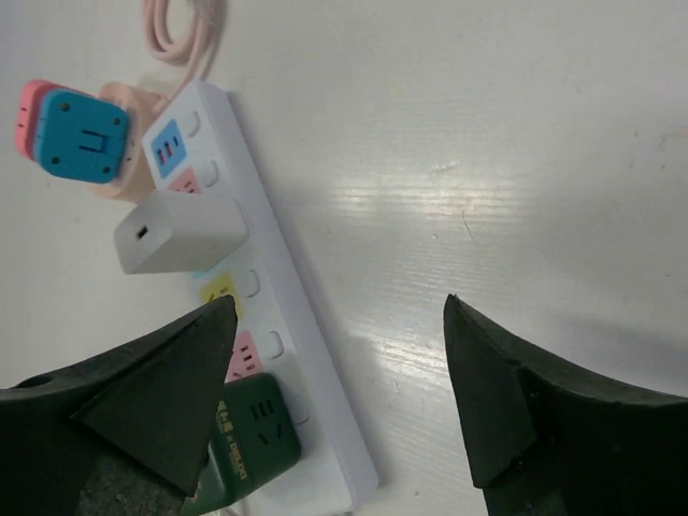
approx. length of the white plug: 3.0 inches
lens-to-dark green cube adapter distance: 8.8 inches
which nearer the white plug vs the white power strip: The white plug
